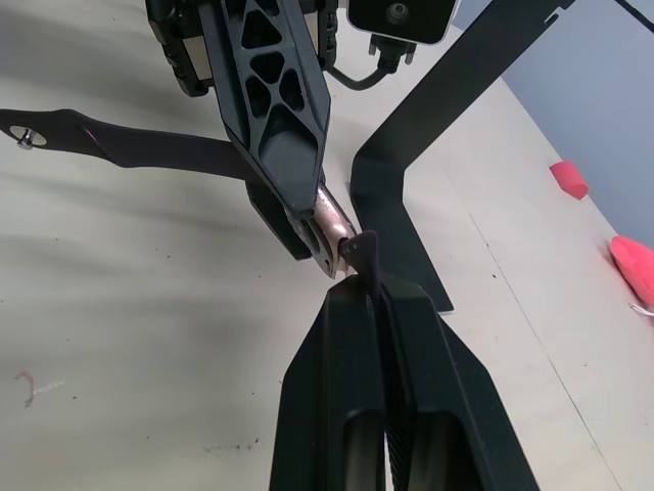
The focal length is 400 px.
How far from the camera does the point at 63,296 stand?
0.480 feet

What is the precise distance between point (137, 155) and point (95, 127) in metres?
0.012

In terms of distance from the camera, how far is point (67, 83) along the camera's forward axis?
7.90 inches

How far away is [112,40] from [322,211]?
0.219 metres

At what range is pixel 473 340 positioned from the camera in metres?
0.268

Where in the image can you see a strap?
(365, 251)

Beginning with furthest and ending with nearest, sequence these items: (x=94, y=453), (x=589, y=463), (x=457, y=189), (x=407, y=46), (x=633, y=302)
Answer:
(x=633, y=302), (x=457, y=189), (x=589, y=463), (x=407, y=46), (x=94, y=453)

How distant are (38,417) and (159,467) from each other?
0.041 meters

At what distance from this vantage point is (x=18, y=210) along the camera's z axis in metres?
0.154

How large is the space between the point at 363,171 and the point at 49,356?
219 millimetres

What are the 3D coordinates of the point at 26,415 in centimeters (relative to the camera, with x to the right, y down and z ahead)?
(-9.2, 5.2, 12.2)

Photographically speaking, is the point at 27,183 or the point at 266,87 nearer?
the point at 266,87

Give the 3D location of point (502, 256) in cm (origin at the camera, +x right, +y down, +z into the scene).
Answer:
(15.7, 1.0, 35.9)

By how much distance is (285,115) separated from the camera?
98 mm

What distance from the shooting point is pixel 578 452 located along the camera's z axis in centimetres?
26.1

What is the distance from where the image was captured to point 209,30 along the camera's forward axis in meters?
0.099

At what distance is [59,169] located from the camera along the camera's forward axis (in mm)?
173

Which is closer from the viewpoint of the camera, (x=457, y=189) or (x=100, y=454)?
(x=100, y=454)
